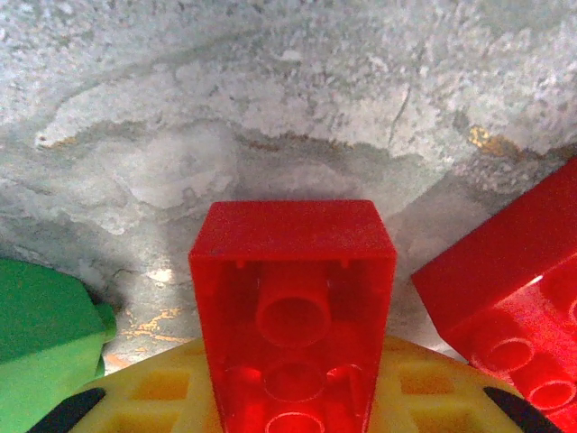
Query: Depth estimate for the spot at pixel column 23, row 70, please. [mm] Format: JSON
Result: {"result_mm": 62}
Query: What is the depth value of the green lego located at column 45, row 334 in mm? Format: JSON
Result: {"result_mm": 70}
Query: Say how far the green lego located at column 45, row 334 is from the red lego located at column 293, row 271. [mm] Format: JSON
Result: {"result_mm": 55}
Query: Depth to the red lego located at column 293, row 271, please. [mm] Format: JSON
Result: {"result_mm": 54}
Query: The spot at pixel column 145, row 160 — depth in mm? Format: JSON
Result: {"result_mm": 70}
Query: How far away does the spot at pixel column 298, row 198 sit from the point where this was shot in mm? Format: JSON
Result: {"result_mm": 74}
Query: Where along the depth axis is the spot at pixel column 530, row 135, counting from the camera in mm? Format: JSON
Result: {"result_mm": 68}
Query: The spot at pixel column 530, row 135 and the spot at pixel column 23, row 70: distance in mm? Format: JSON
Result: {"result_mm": 95}
